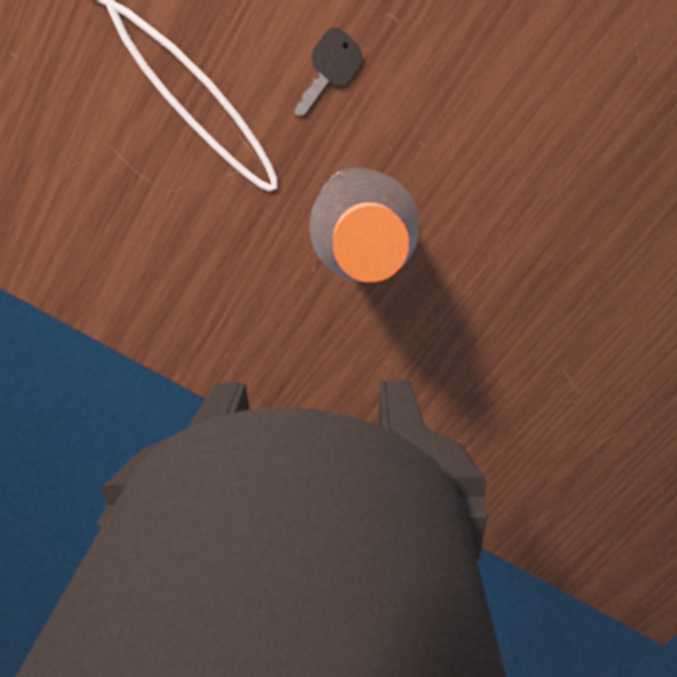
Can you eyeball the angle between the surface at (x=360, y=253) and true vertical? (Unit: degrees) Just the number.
90

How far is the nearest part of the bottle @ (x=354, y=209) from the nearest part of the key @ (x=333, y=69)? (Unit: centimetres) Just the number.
4

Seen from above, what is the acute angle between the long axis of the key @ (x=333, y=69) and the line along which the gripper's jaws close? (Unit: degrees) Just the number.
49

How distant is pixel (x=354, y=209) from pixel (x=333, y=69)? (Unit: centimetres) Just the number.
16

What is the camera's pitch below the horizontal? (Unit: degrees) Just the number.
69

